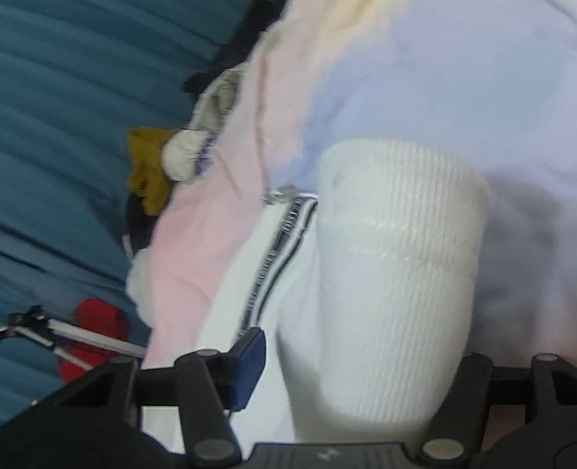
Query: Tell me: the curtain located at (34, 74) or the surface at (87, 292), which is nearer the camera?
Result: curtain located at (34, 74)
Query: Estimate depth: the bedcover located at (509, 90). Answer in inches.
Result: 5
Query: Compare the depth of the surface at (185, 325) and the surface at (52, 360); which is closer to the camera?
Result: surface at (185, 325)
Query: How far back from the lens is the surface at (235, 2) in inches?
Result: 54
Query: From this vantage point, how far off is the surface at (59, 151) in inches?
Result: 51
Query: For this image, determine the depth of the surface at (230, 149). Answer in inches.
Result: 16
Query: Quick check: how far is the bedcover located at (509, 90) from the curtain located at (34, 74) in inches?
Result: 64
